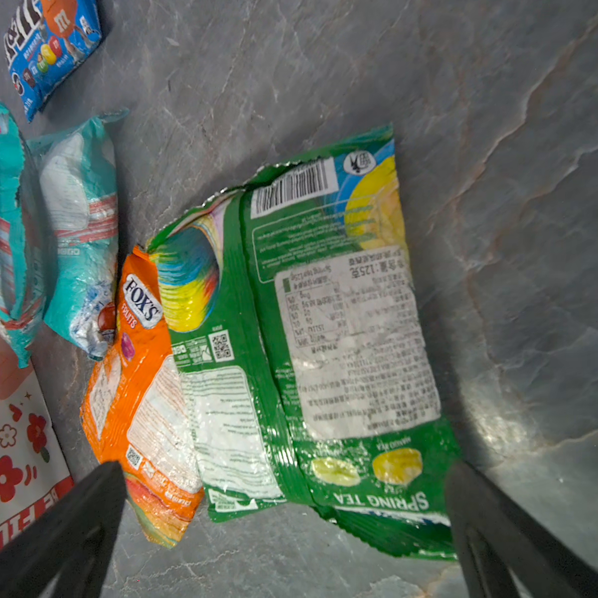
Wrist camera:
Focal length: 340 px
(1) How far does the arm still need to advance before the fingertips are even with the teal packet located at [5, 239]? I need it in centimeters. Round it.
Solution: The teal packet located at [5, 239] is 11cm ahead.
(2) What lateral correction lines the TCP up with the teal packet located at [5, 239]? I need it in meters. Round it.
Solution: Approximately 0.15m left.
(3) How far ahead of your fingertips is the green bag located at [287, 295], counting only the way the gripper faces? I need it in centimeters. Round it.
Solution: 5cm from the fingertips.
